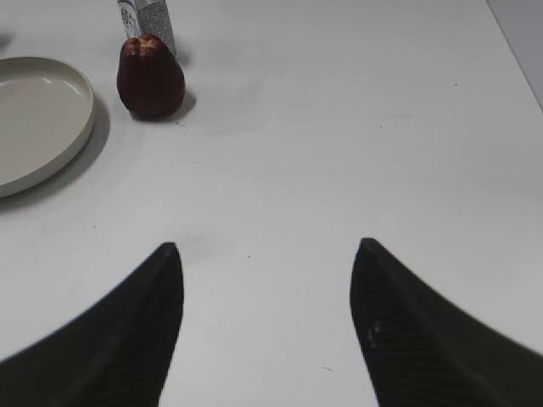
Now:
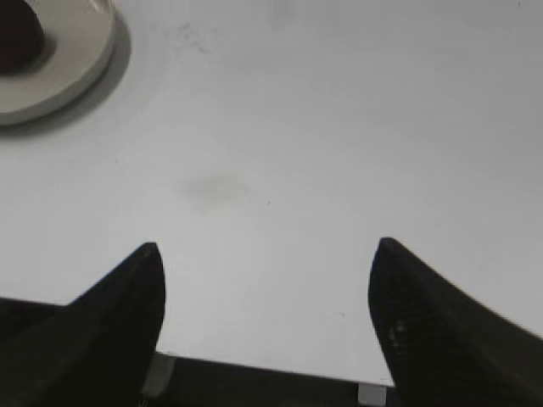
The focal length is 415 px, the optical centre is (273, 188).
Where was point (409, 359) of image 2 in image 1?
on the gripper
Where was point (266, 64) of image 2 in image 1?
[238, 135]
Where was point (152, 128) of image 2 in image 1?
[130, 198]
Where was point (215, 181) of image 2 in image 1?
[194, 244]
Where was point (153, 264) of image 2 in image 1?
on the gripper
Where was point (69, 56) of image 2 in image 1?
[50, 135]
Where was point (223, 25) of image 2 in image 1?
[196, 104]
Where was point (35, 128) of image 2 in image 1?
[13, 204]
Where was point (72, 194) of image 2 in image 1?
[49, 266]
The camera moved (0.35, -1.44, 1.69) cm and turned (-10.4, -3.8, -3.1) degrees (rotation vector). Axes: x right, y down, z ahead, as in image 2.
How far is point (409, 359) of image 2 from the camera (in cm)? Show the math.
Match in image 1: it moves with the camera, so can't triangulate
Depth ≈ 9.6 cm
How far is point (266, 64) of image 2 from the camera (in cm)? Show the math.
Match in image 1: (238, 135)
Lens distortion: small
Corrected for the turn = (238, 135) rotated by (10.4, 3.8, 3.1) degrees = (270, 55)
Disparity in y = 55 - 64 = -9 px, too small to triangulate
Depth ≈ 39.3 cm
